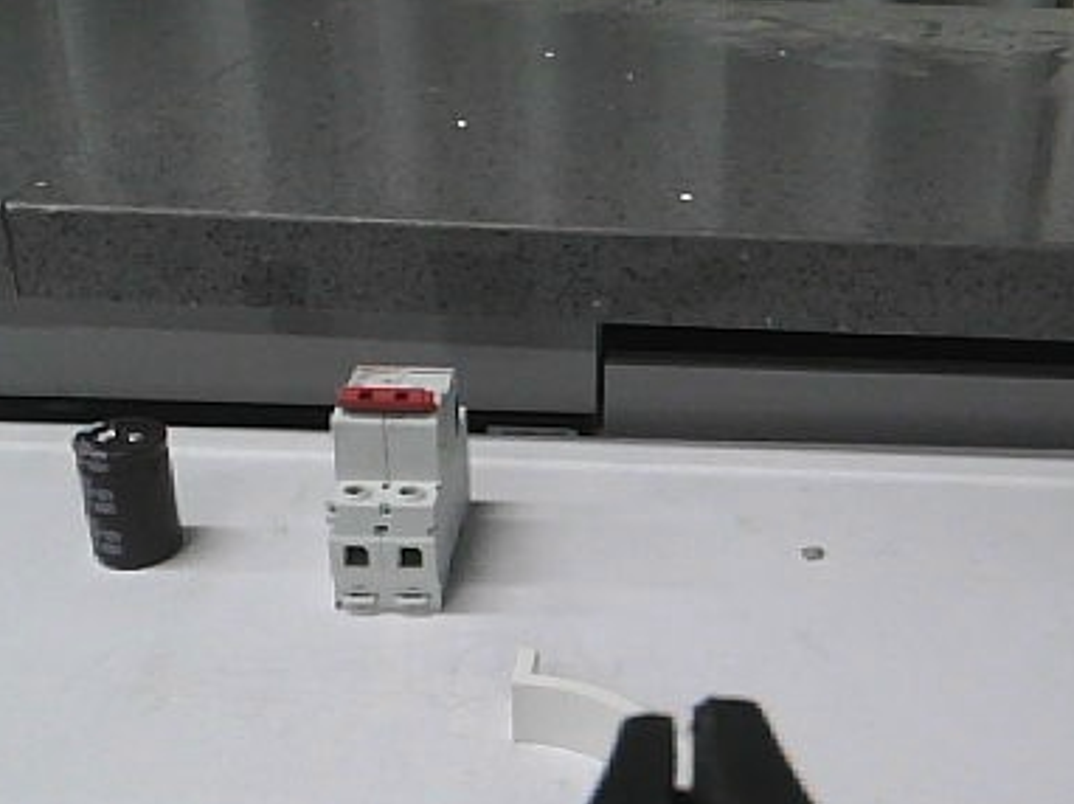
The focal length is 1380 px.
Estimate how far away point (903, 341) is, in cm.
58.6
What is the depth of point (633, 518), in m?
0.533
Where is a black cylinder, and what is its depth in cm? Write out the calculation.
Position in the image: (122, 454)
Edge pixels: (116, 421), (144, 567)
Span in the image = sqrt((144 - 116)**2 + (567 - 421)**2) = 149 px
Real span ~ 5.2 cm
Distance = focal length * real span / span in the image = 1380 * 5.2 / 149 = 48.2 cm
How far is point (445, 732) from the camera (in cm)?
41.5
